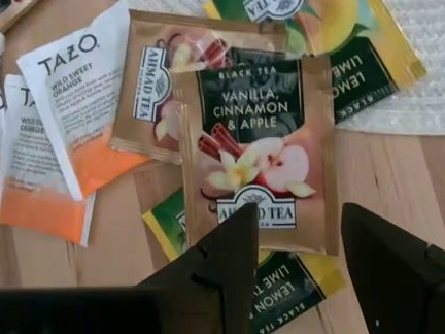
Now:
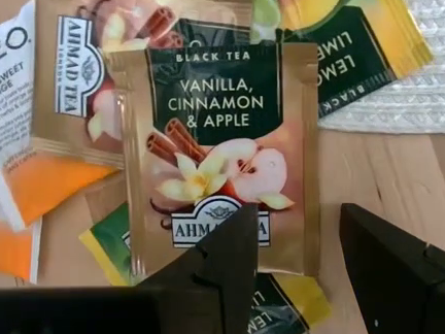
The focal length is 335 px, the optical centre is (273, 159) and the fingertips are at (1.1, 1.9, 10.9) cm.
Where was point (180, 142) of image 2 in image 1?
[223, 142]
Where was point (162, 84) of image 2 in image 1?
[208, 96]
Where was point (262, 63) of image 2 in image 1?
[286, 75]
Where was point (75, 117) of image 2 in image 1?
[147, 121]
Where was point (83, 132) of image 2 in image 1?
[152, 133]
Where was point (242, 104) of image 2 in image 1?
[271, 109]
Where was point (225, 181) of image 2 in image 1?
[258, 173]
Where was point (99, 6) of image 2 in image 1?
[172, 39]
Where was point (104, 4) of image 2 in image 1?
[176, 38]
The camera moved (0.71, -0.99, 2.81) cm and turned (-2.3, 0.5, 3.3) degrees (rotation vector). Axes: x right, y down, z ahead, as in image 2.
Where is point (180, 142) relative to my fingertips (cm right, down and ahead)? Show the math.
Same point in image 1: (223, 142)
Lens distortion: small
Without the rotation = (223, 142) rotated by (2.3, -0.5, -3.3) degrees = (219, 131)
Disparity in x = 219 − 180 = 39 px
Pixels from centre = 219 − 273 = -54 px
Depth = (focal length × move right − pixels from centre × move ahead) ÷ disparity = (335 × 0.71 − (-54) × 2.81) ÷ 39 = (237.85 − (-151.74)) ÷ 39 = 389.59 ÷ 39 = 10.0 cm
Right of the camera = (x − centre x) × depth ÷ focal length = (180 − 273) × 10.0 ÷ 335 = -2.8 cm
Down from the camera = (y − centre y) × depth ÷ focal length = (142 − 159) × 10.0 ÷ 335 = -0.5 cm
From the fingertips = (right, down, depth) − fingertips = (-2.8, -0.5, 10.0) − (1.1, 1.9, 10.9) = (-3.9, -2.4, -0.9) cm
Between the fingers? no
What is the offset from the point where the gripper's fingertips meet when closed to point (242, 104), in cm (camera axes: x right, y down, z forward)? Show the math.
Same point in image 1: (271, 109)
Lens distortion: small
Without the rotation = (271, 109) rotated by (2.3, -0.5, -3.3) degrees = (265, 95)
Disparity in x = 265 − 242 = 23 px
Pixels from centre = 265 − 273 = -8 px
Depth = (focal length × move right − pixels from centre × move ahead) ÷ disparity = (335 × 0.71 − (-8) × 2.81) ÷ 23 = (237.85 − (-22.48)) ÷ 23 = 260.33 ÷ 23 = 11.3 cm
Right of the camera = (x − centre x) × depth ÷ focal length = (242 − 273) × 11.3 ÷ 335 = -1.0 cm
Down from the camera = (y − centre y) × depth ÷ focal length = (104 − 159) × 11.3 ÷ 335 = -1.9 cm
From the fingertips = (right, down, depth) − fingertips = (-1.0, -1.9, 11.3) − (1.1, 1.9, 10.9) = (-2.1, -3.8, 0.4) cm
Between the fingers? no
